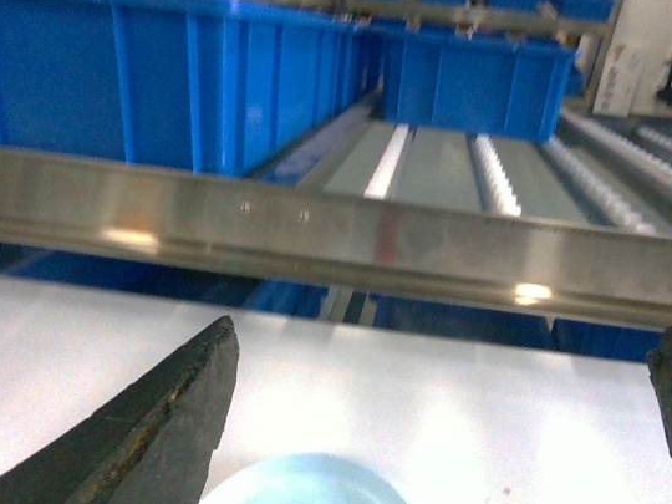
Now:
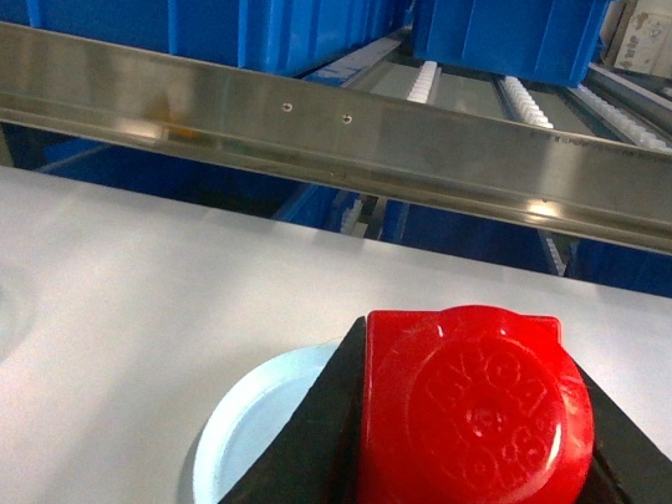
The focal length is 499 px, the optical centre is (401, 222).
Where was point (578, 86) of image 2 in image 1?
[548, 139]
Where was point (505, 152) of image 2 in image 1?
[463, 239]
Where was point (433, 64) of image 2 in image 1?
[404, 129]
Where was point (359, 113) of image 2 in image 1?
[315, 210]
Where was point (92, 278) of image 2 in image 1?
[54, 393]
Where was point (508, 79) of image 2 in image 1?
[478, 139]
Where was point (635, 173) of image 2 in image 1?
[594, 252]
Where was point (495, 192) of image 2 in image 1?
[458, 277]
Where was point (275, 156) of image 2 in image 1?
[236, 254]
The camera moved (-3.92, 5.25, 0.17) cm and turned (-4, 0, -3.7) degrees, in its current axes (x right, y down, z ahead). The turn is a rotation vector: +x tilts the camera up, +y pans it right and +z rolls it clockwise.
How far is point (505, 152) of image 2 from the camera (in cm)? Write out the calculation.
Same point in image 1: (463, 239)
Lens distortion: small
With the camera's turn undone = (463, 239) rotated by (4, 0, 3.7) degrees = (463, 208)
Parallax in y = 208 - 152 = 56 px
Pixels from centre = 208 - 222 = -14 px
Depth = (focal length * move down - pixels from centre * move ahead) / parallax = (499 * 5.25 - (-14) * 0.17) / 56 = (2619.75 - (-2.38)) / 56 = 2622.13 / 56 = 46.8 cm
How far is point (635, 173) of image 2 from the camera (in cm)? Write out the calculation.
Same point in image 1: (594, 252)
Lens distortion: small
With the camera's turn undone = (594, 252) rotated by (4, 0, 3.7) degrees = (592, 230)
Parallax in y = 230 - 173 = 57 px
Pixels from centre = 230 - 222 = 8 px
Depth = (focal length * move down - pixels from centre * move ahead) / parallax = (499 * 5.25 - 8 * 0.17) / 57 = (2619.75 - 1.36) / 57 = 2618.39 / 57 = 45.9 cm
